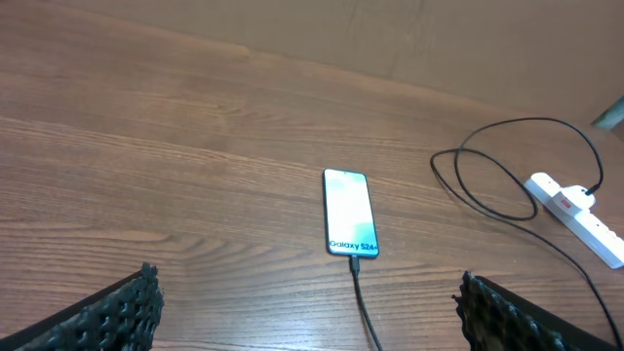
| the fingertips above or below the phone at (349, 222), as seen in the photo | below |
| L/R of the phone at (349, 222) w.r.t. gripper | right |
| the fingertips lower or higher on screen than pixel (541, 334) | higher |
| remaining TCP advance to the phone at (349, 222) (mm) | 320 |
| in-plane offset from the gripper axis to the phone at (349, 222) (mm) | right by 54; down by 196 |
